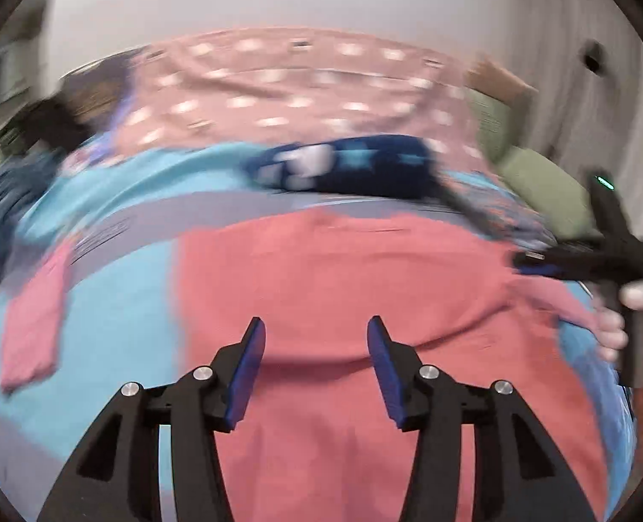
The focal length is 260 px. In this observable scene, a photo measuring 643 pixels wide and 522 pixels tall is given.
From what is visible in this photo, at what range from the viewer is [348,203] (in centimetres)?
36.8

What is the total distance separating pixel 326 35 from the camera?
0.770 meters

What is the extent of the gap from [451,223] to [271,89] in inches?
29.56

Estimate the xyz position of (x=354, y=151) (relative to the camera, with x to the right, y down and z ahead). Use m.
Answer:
(0.057, -0.184, 0.412)

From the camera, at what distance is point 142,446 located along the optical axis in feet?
0.143

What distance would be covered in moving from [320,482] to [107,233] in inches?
16.83

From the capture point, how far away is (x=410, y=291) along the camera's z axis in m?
0.235

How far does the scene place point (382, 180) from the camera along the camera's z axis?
412 millimetres

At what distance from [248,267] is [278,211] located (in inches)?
4.82

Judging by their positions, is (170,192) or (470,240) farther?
(170,192)

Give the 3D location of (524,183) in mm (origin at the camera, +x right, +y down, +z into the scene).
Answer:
(917, -344, 878)

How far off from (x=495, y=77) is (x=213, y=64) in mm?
1278

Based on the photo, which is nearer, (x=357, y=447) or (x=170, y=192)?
(x=357, y=447)

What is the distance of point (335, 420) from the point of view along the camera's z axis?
0.144 meters

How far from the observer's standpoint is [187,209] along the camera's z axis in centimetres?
32.7

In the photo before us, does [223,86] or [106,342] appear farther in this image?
[223,86]

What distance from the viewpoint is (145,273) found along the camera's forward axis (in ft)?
0.751

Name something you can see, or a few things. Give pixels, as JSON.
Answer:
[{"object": "sleeve", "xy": [32, 328]}]
